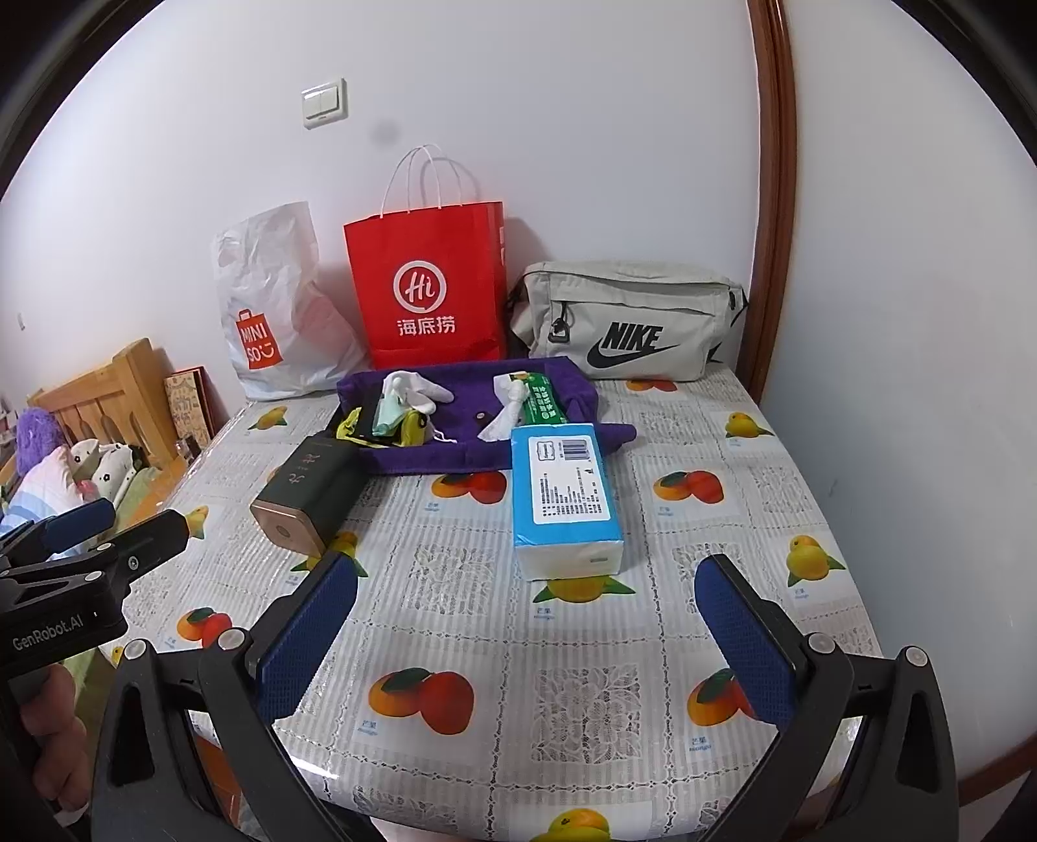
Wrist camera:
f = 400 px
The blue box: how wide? 8.7 centimeters.
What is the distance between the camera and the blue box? 33.6 centimeters.
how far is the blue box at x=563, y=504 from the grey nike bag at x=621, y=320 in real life 34.5 centimeters.
